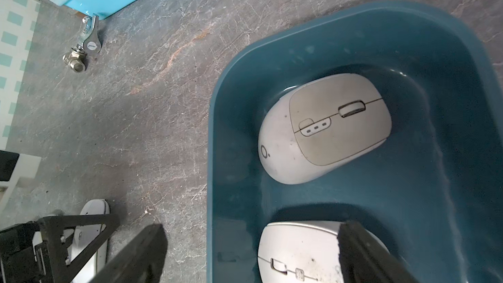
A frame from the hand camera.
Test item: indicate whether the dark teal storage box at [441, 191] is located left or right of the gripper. Going by the photo, right.
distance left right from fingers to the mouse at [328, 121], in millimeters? Approximately 52 mm to the right.
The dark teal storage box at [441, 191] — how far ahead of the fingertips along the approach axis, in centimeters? 5.0 cm in the pointing direction.
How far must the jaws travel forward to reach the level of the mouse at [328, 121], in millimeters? I'd say 78 mm.
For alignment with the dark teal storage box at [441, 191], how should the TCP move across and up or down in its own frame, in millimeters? The gripper should go 123 mm to the right and 23 mm down.
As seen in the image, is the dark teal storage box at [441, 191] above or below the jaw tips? In the image, the dark teal storage box at [441, 191] is above the jaw tips.
